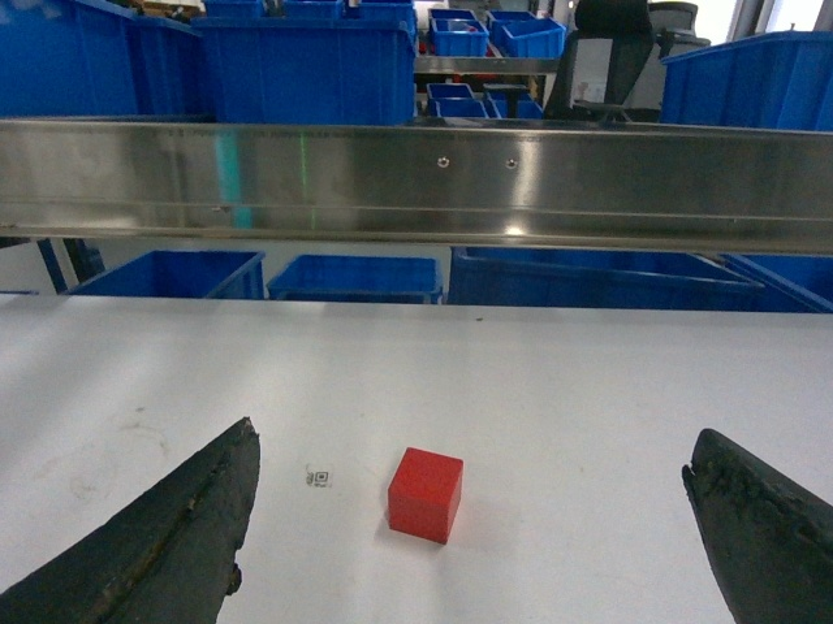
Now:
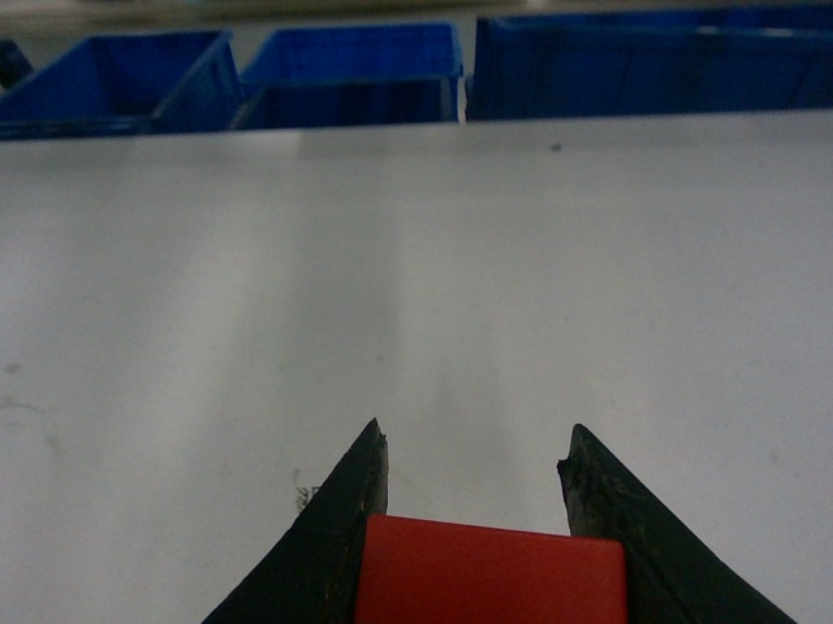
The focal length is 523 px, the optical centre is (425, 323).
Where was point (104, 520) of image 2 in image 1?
hidden
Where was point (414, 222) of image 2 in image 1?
[390, 352]
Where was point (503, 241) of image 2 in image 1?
[442, 363]
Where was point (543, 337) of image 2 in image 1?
[459, 409]
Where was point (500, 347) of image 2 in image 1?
[433, 413]
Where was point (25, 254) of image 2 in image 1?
[146, 355]
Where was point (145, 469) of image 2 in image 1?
hidden
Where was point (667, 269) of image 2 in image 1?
[537, 382]
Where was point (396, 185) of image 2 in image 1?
[381, 332]
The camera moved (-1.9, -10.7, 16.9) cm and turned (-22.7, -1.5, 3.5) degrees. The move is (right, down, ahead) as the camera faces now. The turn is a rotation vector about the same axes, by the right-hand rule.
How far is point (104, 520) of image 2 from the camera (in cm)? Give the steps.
Match in image 1: hidden, so can't triangulate
Depth by eye ≈ 20.6 cm
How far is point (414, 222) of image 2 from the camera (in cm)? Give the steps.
Match in image 1: (390, 352)
Lens distortion: small
Without the rotation = (390, 352) rotated by (22.7, 1.5, -3.5) degrees = (398, 140)
Disparity in y = 140 − 222 = -82 px
Pixels from centre = 140 − 323 = -183 px
Depth = (focal length × move down − pixels from centre × move ahead) / disparity = (523 × (-10.7) − (-183) × 16.9) / (-82) = (-5596.1 − (-3092.7)) / (-82) = -2503.4 / (-82) = 30.5 cm
